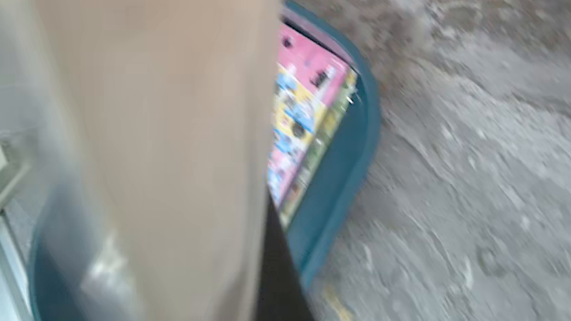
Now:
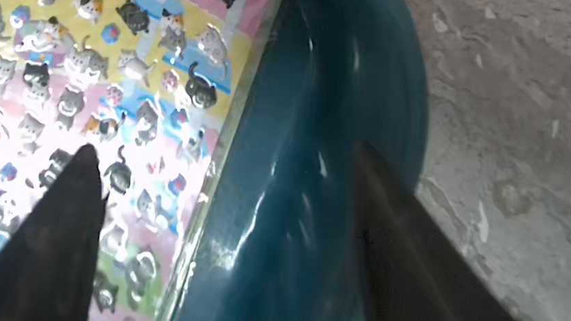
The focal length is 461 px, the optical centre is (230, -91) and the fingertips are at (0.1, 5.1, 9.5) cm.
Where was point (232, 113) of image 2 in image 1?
[314, 144]
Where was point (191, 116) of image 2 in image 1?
[292, 140]
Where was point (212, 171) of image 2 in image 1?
[300, 173]
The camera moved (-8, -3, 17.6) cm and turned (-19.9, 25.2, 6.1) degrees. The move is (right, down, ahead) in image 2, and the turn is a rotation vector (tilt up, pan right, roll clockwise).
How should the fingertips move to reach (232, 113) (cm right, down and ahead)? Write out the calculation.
In image 1: (314, 144)
Lens distortion: small, but non-square pixels can throw off triangulation
Depth ≈ 15.6 cm
Right of the camera ≈ 0.1 cm
Down from the camera ≈ 6.4 cm
From the fingertips = (right, down, depth) - fingertips = (0.1, 6.4, 15.6) - (0.1, 5.1, 9.5) = (0.0, 1.3, 6.1) cm
Between the fingers? no
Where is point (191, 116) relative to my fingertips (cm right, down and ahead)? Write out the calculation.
In image 1: (292, 140)
Lens distortion: small, but non-square pixels can throw off triangulation
Depth ≈ 15.6 cm
Right of the camera ≈ -1.3 cm
Down from the camera ≈ 6.5 cm
From the fingertips = (right, down, depth) - fingertips = (-1.3, 6.5, 15.6) - (0.1, 5.1, 9.5) = (-1.4, 1.4, 6.1) cm
Between the fingers? no
